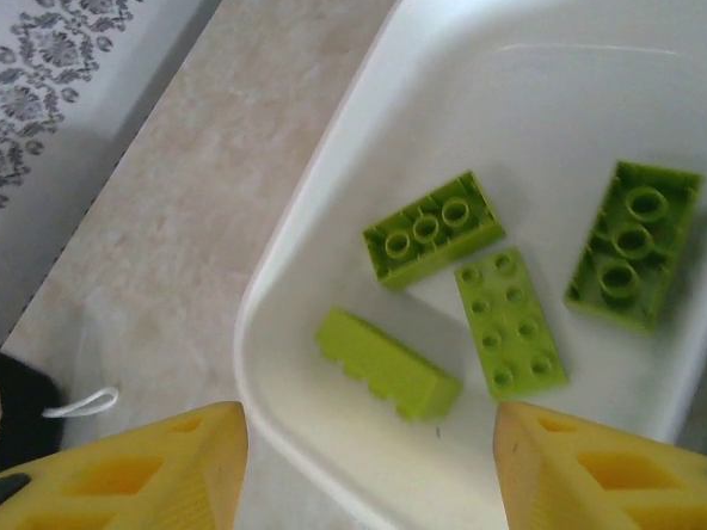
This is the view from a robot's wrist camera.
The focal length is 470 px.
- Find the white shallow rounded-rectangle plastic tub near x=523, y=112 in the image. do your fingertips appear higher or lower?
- Lower
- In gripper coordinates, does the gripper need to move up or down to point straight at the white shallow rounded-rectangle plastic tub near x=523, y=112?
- Up
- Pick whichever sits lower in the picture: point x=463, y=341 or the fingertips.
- The fingertips
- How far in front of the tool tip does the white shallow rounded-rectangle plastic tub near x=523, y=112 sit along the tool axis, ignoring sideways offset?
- Roughly 0.184 m
